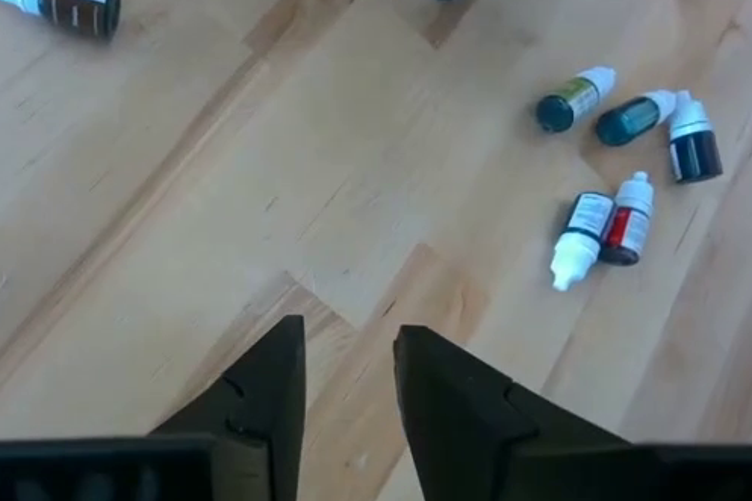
Input: To grab the small dark bottle at x=695, y=158, do I steer left or right?
Output: right
Input: Say whether the little bottle at x=577, y=247 is left of the gripper. (yes/no)
Output: no
Input: Depth of the small dark bottle at x=695, y=158 from the viewer, in cm?
Output: approximately 25.0 cm
Input: Must the jaws be moved left so they line up with the white cap at x=689, y=120? (yes/no)
Output: no
Input: Along the line the hand is pointing, how far ahead of the fingertips does the little bottle at x=577, y=247 lie, in cm?
Output: approximately 11.0 cm
